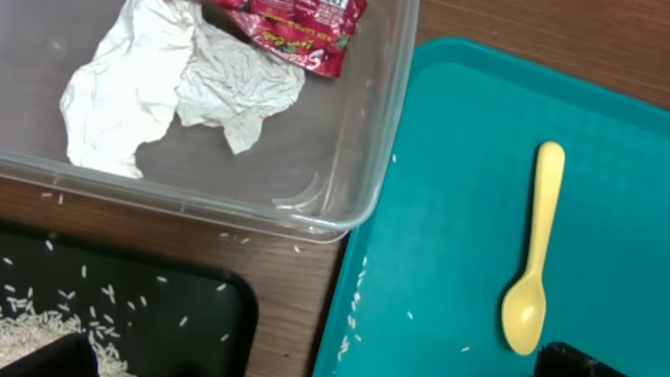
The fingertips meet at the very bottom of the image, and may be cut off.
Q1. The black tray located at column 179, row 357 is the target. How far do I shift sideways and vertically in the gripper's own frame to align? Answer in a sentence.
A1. Aligning the claw with the black tray located at column 179, row 357 in the tool frame takes 90 millimetres left and 156 millimetres down.

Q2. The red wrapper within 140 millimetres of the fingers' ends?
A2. no

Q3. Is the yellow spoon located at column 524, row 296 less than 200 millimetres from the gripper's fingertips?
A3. no

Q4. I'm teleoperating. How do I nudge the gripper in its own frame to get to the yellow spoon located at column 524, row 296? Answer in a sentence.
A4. You'd move 150 millimetres right, 138 millimetres down and 195 millimetres forward.

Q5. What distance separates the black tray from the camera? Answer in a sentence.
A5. The black tray sits about 302 millimetres away.

